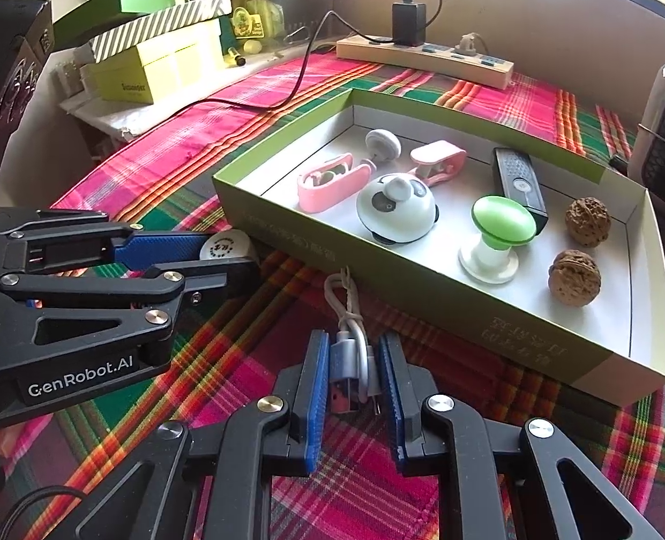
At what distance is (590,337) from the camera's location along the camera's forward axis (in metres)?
0.124

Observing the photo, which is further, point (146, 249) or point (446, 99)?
point (446, 99)

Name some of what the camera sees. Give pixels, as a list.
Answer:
- bundled white USB cable (350, 353)

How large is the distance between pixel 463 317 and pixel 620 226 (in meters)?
0.163

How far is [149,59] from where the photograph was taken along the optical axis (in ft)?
1.093

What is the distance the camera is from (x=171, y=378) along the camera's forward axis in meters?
0.134

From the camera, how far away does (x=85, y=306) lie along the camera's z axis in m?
0.082

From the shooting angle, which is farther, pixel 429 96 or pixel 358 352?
pixel 429 96

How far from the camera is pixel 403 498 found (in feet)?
0.320

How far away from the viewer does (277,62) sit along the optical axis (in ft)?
1.506

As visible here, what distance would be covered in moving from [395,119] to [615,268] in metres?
0.191

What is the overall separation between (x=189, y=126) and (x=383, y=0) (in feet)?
1.482

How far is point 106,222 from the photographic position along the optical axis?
0.434ft

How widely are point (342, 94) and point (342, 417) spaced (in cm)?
21.9

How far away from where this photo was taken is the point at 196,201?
8.43 inches

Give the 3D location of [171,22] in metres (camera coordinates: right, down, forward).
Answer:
(-0.230, -0.338, 0.321)

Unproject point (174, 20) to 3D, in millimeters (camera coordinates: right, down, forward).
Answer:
(-227, -342, 323)

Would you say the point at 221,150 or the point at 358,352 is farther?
the point at 221,150
